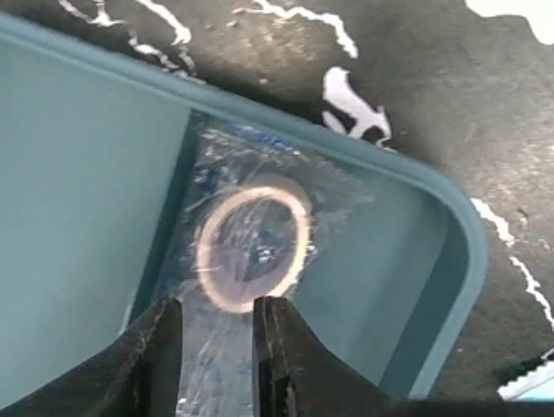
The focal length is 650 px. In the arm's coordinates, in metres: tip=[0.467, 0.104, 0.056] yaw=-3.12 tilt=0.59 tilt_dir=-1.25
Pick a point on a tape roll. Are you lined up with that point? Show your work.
Tape roll: pixel (229, 294)
Where the gripper would land: (239, 265)
Gap right in the picture ≈ -0.003 m
Gap up in the picture ≈ -0.009 m
Picture right, in the arm's axes = (cos(yaw), sin(yaw)) = (cos(-3.12), sin(-3.12)) = (-1.000, -0.022)
Picture up, in the arm's axes = (-sin(yaw), cos(yaw)) = (0.022, -1.000)
Move = gap right × picture right + gap up × picture up = -0.003 × (-1.000, -0.022) + (-0.009) × (0.022, -1.000) = (0.003, 0.009) m
New position = tip + move = (0.467, 0.104) + (0.003, 0.009) = (0.470, 0.113) m
Distance to move = √(0.003² + 0.009²) = 0.009 m
Lined up (within 0.02 m)? 0.009 < 0.02, so yes
